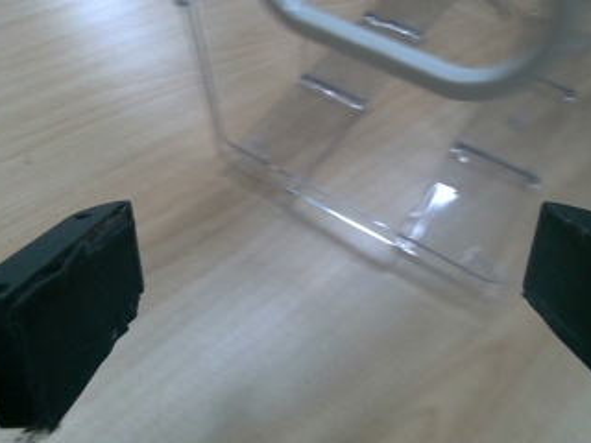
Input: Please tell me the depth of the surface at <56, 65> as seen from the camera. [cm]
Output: 24.8
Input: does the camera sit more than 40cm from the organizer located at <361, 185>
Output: No.
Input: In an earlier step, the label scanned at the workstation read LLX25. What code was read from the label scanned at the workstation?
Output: LLX25
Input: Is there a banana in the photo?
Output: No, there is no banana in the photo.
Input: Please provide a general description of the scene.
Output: A clear plastic object with a rounded grey bar above it stands on a light wooden surface. Two dark gripper fingers appear at the left and right edges of the image.
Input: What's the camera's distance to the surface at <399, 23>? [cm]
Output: 27.6
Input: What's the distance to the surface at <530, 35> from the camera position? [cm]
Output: 26.9
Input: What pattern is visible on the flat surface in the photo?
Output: Light wood grain
